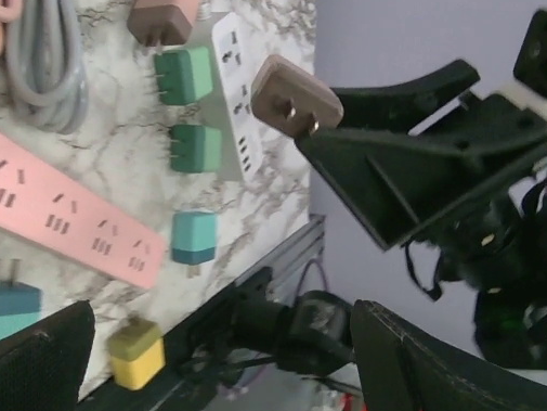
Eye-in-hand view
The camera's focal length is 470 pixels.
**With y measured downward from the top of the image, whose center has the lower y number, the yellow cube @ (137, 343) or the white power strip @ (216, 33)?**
the white power strip

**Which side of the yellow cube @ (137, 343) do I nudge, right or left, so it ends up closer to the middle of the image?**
left

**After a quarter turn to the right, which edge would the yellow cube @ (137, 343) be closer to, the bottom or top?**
top

